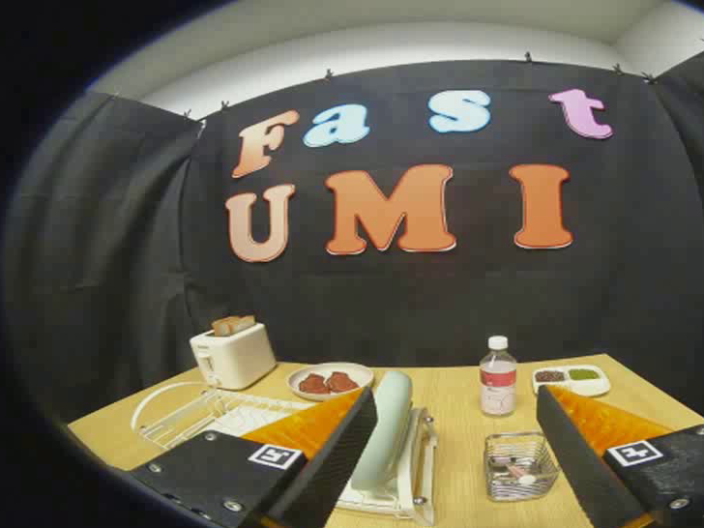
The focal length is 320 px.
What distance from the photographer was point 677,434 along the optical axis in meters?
0.039

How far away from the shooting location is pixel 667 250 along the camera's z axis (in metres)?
0.509

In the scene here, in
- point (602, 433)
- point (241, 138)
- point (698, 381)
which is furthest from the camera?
point (241, 138)

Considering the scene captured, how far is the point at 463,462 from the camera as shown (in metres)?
0.338

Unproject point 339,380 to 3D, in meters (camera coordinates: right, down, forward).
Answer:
(-0.041, 0.303, 0.689)

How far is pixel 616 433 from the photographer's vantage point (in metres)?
0.059

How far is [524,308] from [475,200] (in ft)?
1.072

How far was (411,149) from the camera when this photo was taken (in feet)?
2.511

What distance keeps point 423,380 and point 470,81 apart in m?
0.919

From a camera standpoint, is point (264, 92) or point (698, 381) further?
point (264, 92)

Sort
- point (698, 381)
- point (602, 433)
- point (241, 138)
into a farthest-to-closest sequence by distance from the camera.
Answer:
1. point (241, 138)
2. point (698, 381)
3. point (602, 433)

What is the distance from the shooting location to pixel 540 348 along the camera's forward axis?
0.654 meters

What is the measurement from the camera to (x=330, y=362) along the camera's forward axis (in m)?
0.847

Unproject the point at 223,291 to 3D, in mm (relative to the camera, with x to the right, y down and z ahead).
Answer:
(-430, 93, 988)

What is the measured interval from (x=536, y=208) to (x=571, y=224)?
0.101 meters

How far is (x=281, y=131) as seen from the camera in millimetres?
909

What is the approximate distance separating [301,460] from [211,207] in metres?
1.060

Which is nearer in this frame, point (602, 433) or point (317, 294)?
point (602, 433)

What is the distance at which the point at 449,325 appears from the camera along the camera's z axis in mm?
734

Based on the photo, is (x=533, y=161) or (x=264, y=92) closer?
(x=533, y=161)

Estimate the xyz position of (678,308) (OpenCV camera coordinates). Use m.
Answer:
(0.832, 0.121, 0.487)

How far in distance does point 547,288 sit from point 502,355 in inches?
13.70

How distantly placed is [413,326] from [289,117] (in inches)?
31.93
